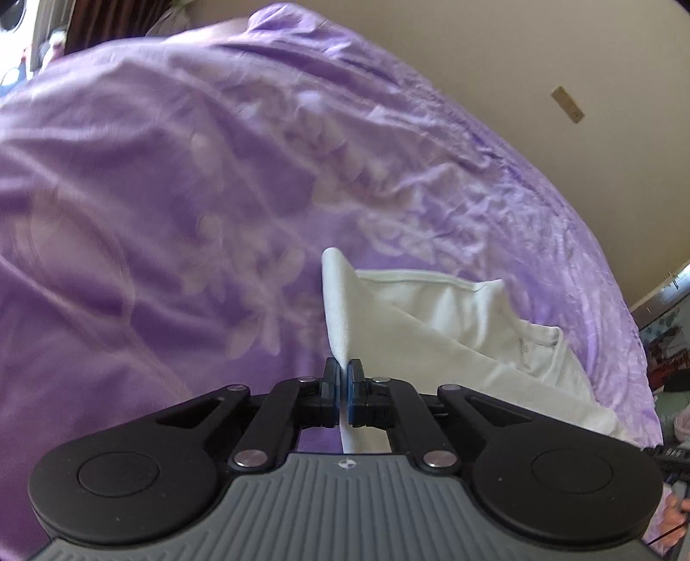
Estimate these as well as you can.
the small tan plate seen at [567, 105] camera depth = 125.6 cm
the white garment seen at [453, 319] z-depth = 26.4 cm
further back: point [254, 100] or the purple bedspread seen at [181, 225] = Point [254, 100]
